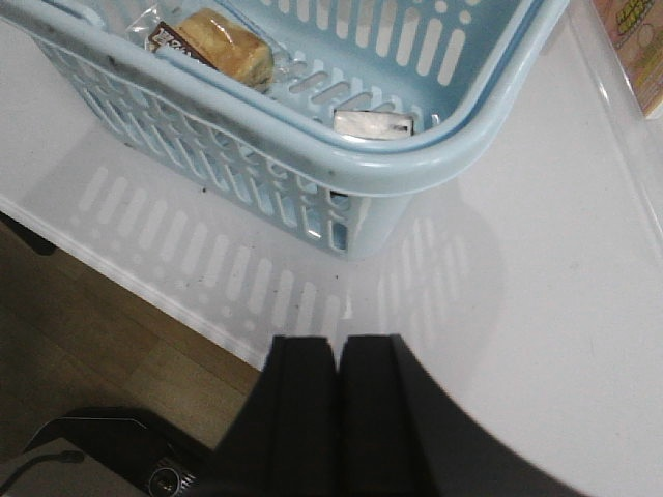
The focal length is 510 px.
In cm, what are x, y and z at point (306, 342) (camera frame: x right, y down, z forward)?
(-0.5, 2.3, 11.1)

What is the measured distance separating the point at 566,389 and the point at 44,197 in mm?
407

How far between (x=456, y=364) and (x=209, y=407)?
2.865ft

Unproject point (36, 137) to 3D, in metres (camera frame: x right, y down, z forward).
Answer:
(-0.239, -0.081, 0.422)

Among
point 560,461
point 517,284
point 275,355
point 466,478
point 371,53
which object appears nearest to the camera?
point 466,478

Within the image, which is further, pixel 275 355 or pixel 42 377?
pixel 42 377

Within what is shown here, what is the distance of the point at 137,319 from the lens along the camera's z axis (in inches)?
46.35

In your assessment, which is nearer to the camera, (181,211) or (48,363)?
(181,211)

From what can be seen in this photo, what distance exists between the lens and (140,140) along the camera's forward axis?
0.387 meters

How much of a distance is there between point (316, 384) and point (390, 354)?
0.063ft

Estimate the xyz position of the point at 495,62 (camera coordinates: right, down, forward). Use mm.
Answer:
(72, -75, 222)

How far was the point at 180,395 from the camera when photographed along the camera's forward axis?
1112mm

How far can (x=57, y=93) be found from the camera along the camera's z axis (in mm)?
440

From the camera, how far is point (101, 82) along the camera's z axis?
0.304 meters

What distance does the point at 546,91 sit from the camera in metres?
0.450

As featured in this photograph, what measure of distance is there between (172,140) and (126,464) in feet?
2.772

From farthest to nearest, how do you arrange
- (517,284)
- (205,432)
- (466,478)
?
(205,432)
(517,284)
(466,478)

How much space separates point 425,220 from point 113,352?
3.192 ft

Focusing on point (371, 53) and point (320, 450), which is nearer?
point (320, 450)

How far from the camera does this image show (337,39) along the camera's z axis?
0.439m

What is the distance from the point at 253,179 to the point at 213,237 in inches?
3.34

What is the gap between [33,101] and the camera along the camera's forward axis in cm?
43.6

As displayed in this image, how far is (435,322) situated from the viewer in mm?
363
